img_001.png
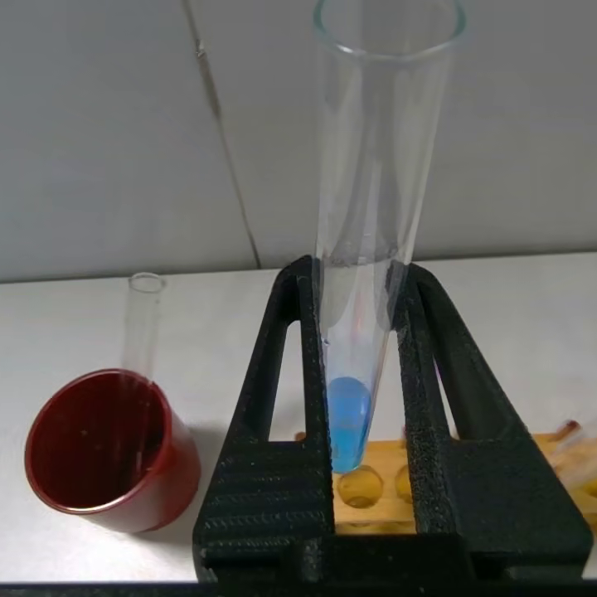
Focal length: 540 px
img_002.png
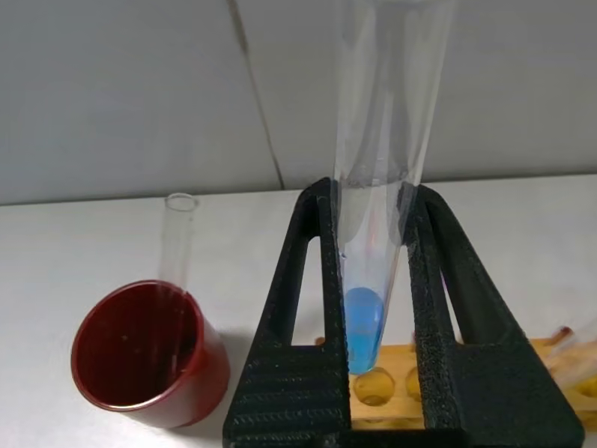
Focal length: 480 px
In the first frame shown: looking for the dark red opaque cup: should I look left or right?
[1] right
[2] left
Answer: [2]
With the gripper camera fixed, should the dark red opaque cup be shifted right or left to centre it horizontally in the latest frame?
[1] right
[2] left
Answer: [1]
